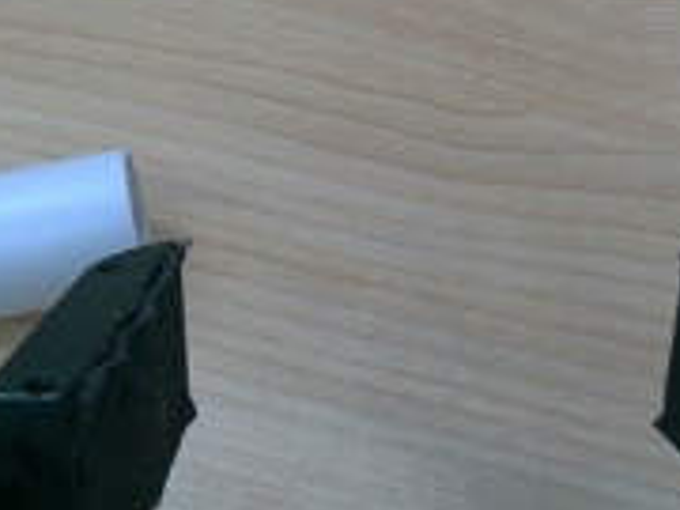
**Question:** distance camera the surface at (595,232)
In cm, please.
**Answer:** Looks like 16.3 cm.

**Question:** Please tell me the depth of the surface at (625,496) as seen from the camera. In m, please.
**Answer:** About 0.134 m.

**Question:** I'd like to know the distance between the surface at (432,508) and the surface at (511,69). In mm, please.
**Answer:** 103 mm or so.

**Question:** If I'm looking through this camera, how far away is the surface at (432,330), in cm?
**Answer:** Close to 15.1 cm.

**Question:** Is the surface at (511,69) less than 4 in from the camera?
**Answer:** No

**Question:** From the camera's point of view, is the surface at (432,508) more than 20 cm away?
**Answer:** No

